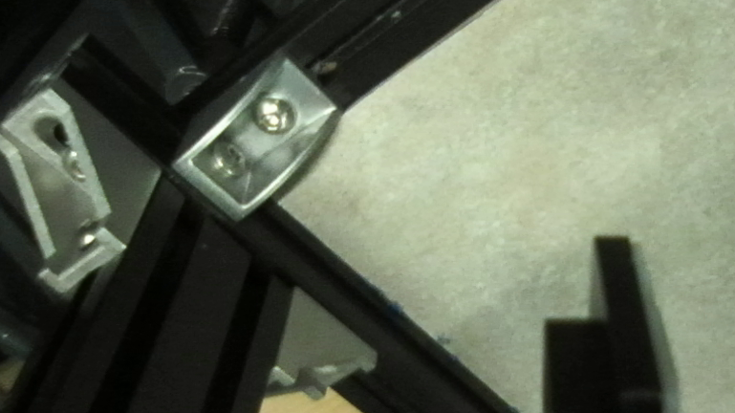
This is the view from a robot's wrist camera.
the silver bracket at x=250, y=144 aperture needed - 23 millimeters
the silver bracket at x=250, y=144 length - 34 millimeters
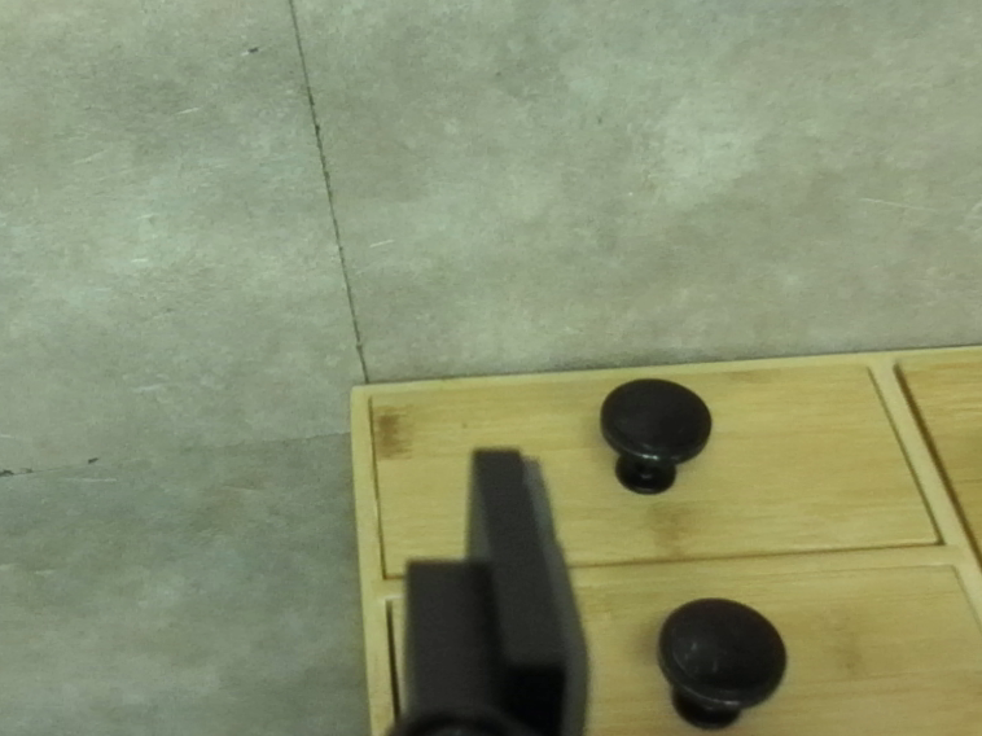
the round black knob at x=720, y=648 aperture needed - 31 millimeters
